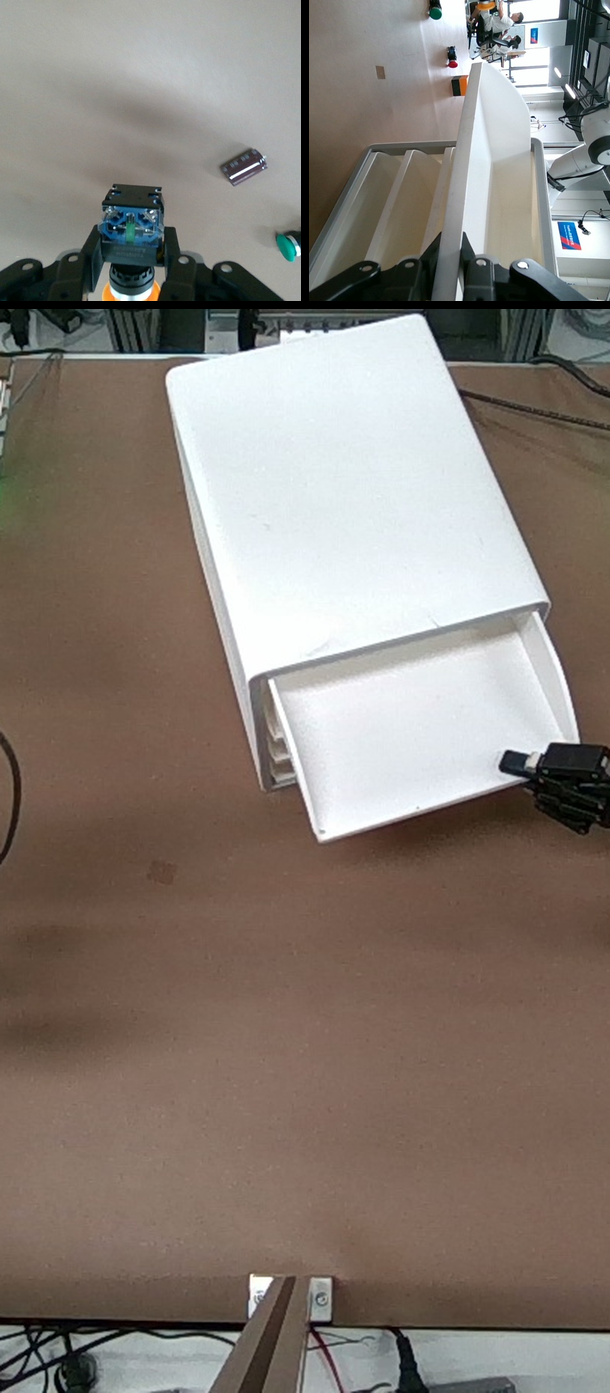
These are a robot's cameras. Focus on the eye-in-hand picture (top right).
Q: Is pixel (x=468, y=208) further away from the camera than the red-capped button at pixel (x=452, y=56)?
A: no
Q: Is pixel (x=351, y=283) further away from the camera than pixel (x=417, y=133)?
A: no
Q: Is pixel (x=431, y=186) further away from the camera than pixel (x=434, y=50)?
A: no
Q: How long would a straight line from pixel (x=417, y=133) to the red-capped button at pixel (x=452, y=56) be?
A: 44.9 centimetres
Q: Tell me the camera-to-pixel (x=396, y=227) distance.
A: 32.7 centimetres
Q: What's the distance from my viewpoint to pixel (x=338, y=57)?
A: 35.8 centimetres
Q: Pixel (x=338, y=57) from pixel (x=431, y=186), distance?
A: 24.0 centimetres
